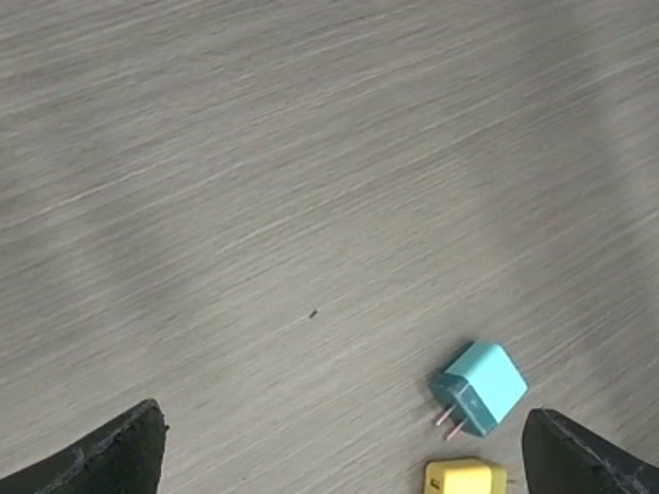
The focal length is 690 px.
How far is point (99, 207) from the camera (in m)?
0.335
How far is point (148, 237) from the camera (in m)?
0.346
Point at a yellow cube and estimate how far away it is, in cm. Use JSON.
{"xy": [465, 489], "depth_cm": 40.9}
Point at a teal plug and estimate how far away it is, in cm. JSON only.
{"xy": [481, 388], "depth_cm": 40.7}
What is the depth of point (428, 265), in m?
0.417
